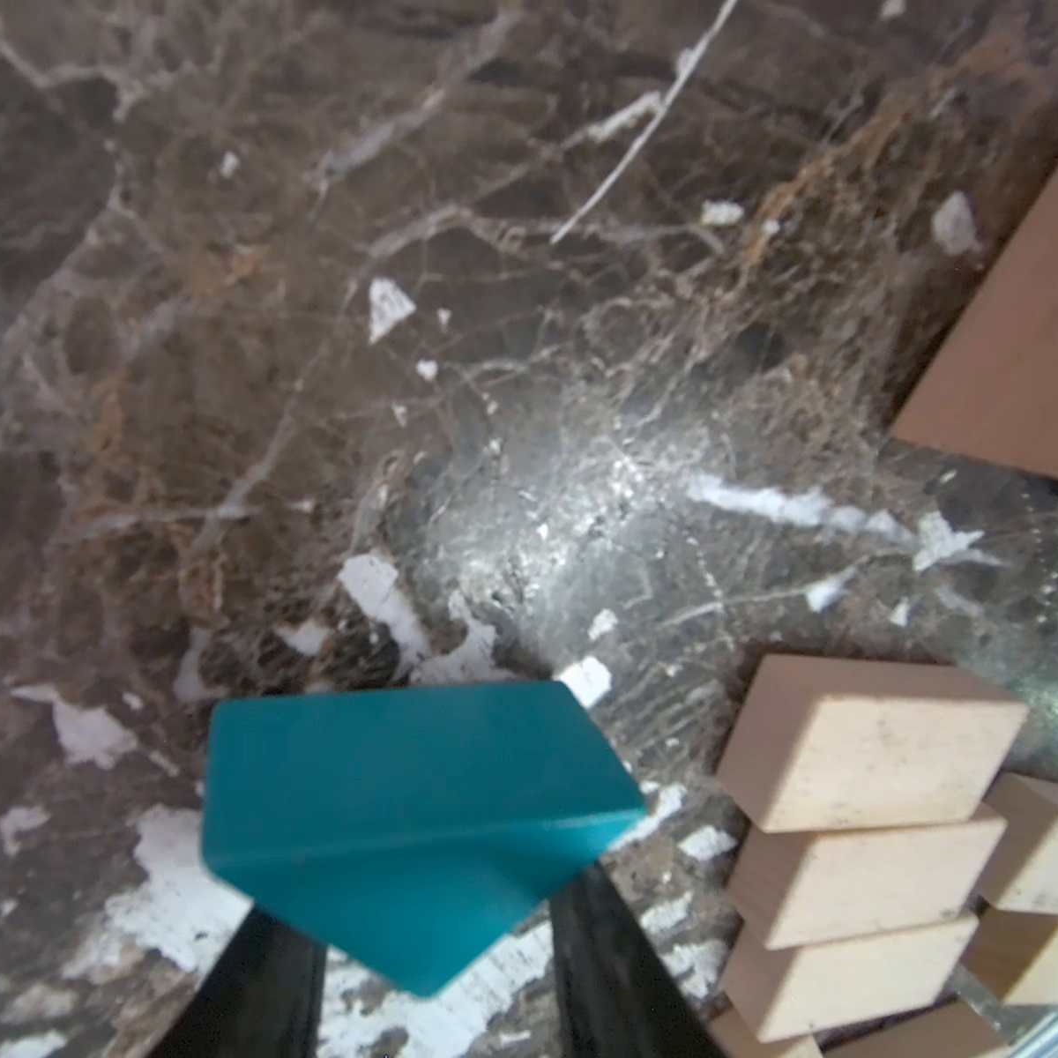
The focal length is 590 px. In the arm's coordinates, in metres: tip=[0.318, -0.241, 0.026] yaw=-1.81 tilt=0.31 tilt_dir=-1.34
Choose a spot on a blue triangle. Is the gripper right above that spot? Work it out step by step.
Blue triangle: pixel (411, 805)
Spot straight below the gripper: (442, 864)
Gap right in the image: about -0.008 m
Gap up in the image: about 0.025 m
Image right, in the arm's axes = (cos(yaw), sin(yaw)) = (cos(-1.81), sin(-1.81)) = (-0.237, -0.972)
Image up, in the arm's axes = (-sin(yaw), cos(yaw)) = (0.972, -0.237)
Move = gap right * image right + gap up * image up = -0.008 * (-0.237, -0.972) + 0.025 * (0.972, -0.237) = (0.026, 0.002) m
New position = tip + move = (0.318, -0.241) + (0.026, 0.002) = (0.344, -0.239) m
Distance to move = sqrt(0.026^2 + 0.002^2) = 0.026 m
Lined up (within 0.02 m)? 0.026 >= 0.02, so no
